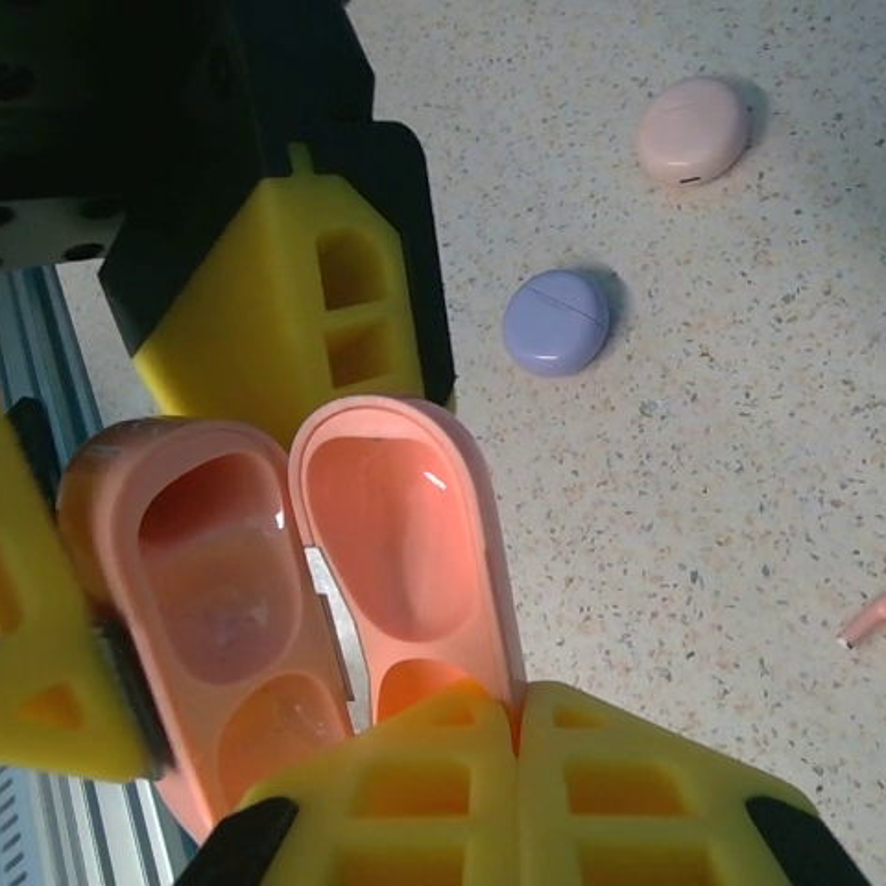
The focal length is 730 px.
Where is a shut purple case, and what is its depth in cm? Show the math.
Position in the image: (556, 323)
Endpoints: (502, 323), (613, 323)
Span in pixels = 613 − 502 = 111 px
Real span ≈ 5.0 cm
Depth = focal length × real span / span in pixels = 730 × 5.0 / 111 = 32.9 cm
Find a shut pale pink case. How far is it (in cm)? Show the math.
Position in the image: (694, 130)
Endpoints: (637, 150), (751, 112)
Span in pixels = √((751 − 637)² + (150 − 112)²) = 120 px
Real span ≈ 5.0 cm
Depth = focal length × real span / span in pixels = 730 × 5.0 / 120 = 30.4 cm
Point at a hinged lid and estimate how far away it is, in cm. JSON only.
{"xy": [401, 536], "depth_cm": 8.8}
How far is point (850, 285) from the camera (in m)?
0.281
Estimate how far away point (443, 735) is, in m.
0.075
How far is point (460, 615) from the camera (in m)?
0.084
